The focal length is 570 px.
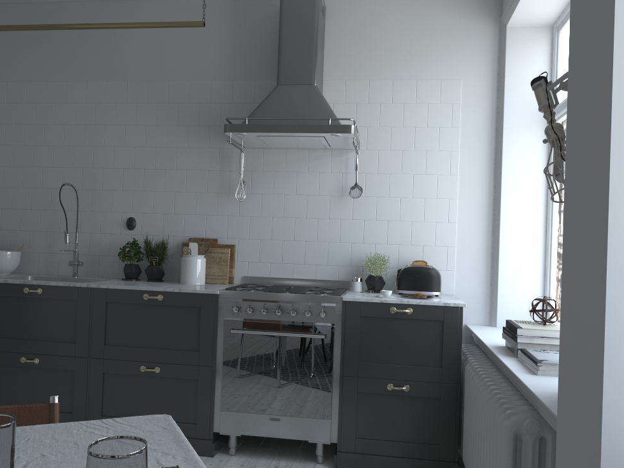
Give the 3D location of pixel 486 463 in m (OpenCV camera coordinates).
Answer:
(0.78, 1.02, 2.51)

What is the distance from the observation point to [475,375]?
3.04m

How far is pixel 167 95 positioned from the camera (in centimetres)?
425

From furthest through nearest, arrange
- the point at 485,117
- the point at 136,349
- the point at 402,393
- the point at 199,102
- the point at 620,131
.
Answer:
the point at 199,102, the point at 485,117, the point at 136,349, the point at 402,393, the point at 620,131

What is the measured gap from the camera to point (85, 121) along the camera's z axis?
434 cm

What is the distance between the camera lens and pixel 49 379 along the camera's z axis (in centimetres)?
368

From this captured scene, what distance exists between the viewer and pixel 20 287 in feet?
12.2

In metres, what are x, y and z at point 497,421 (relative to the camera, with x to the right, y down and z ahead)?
(0.77, 0.78, 2.35)

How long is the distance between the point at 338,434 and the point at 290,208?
5.22ft

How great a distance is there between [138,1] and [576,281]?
13.1 feet

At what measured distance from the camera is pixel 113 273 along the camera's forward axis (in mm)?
4282

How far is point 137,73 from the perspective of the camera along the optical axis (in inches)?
169

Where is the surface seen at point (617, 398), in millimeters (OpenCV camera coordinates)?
(720, 388, 1333)

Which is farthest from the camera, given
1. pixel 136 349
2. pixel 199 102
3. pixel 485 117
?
pixel 199 102

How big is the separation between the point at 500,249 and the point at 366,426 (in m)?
1.47

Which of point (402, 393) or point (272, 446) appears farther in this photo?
point (272, 446)

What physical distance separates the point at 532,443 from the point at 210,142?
9.77 feet

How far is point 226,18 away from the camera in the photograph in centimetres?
421

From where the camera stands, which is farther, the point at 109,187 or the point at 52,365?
the point at 109,187

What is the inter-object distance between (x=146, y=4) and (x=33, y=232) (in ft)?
6.42

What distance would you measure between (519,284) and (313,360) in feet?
4.87

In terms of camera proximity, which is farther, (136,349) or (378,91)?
(378,91)

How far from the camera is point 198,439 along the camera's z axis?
138 inches
